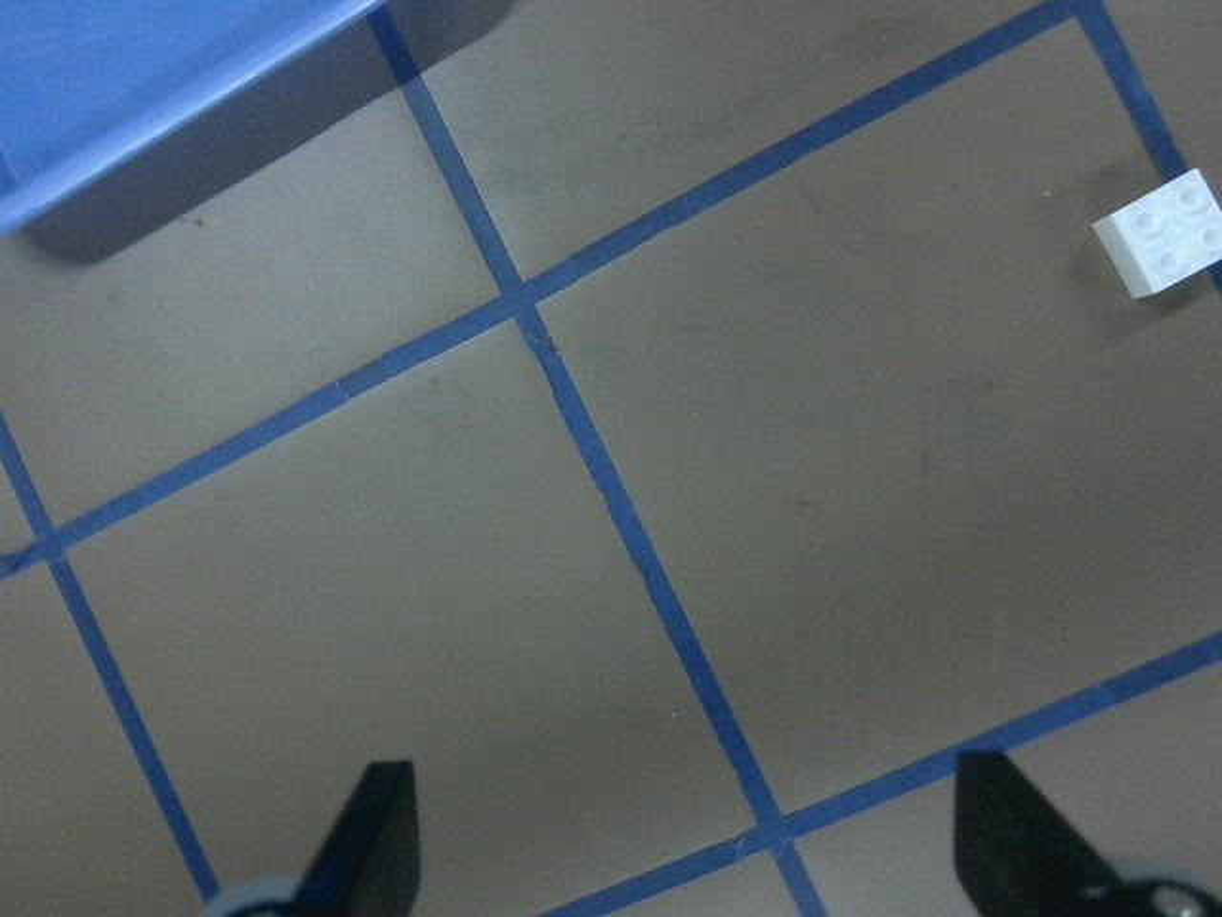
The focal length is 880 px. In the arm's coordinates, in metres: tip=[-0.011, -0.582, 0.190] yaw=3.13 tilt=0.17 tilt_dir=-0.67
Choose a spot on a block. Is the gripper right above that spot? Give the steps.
Block: pixel (1165, 237)
Spot straight below the gripper: (715, 610)
Gap right in the picture ≈ 0.159 m
Gap up in the picture ≈ 0.134 m
Picture right, in the arm's axes = (cos(yaw), sin(yaw)) = (cos(3.13), sin(3.13)) = (-1.000, 0.012)
Picture up, in the arm's axes = (-sin(yaw), cos(yaw)) = (-0.012, -1.000)
Move = gap right × picture right + gap up × picture up = 0.159 × (-1.000, 0.012) + 0.134 × (-0.012, -1.000) = (-0.161, -0.132) m
Target = tip + move = (-0.011, -0.582) + (-0.161, -0.132) = (-0.172, -0.714) m
Length of the move = √((-0.161)² + (-0.132)²) = 0.208 m
Lined up (within 0.02 m)? 0.208 ≥ 0.02, so no
